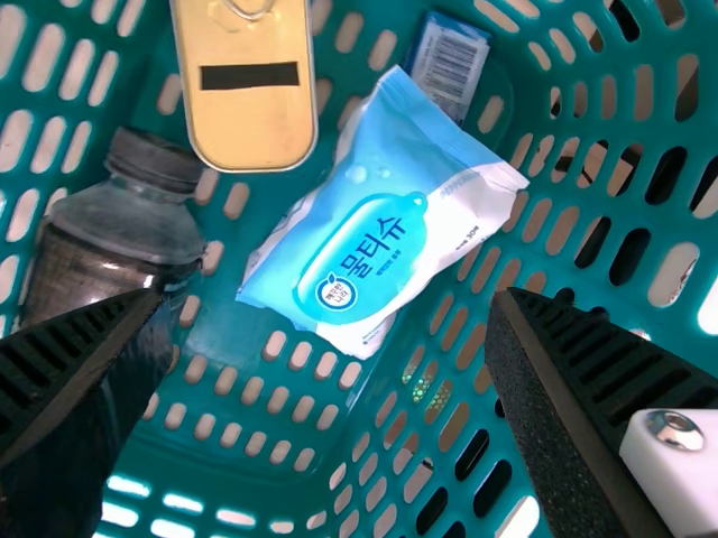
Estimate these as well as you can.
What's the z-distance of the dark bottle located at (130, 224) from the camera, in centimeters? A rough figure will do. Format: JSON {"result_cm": 19}
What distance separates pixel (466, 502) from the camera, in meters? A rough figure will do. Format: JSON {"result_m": 0.17}
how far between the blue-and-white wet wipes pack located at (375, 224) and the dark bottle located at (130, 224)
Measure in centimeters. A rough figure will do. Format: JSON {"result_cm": 11}
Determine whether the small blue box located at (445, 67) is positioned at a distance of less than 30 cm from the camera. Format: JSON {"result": true}
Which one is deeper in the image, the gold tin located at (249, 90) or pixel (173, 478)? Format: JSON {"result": "pixel (173, 478)"}
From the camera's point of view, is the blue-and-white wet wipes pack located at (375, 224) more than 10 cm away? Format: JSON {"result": true}
